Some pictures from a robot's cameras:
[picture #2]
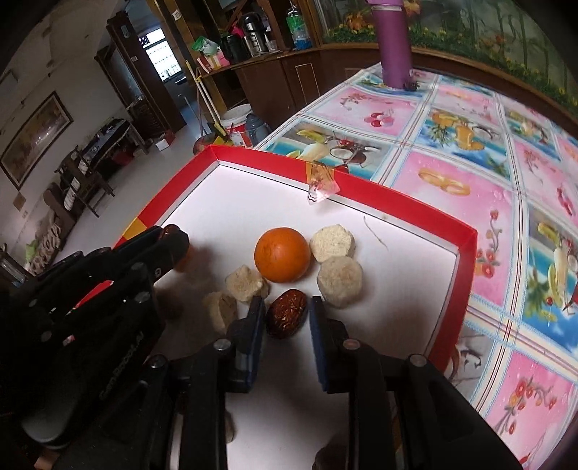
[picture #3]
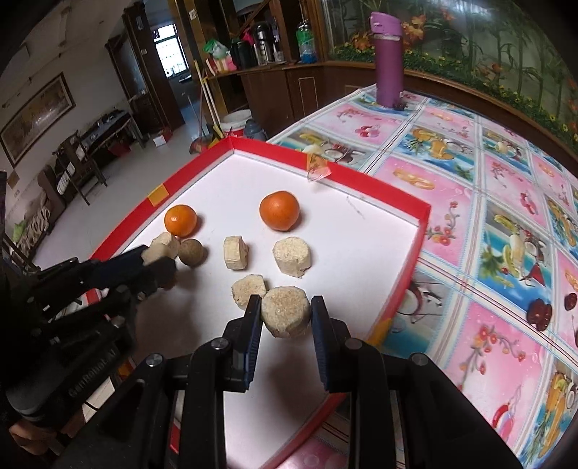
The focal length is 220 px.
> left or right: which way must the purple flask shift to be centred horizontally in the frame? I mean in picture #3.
Left
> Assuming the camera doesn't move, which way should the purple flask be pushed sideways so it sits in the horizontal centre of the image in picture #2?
Left
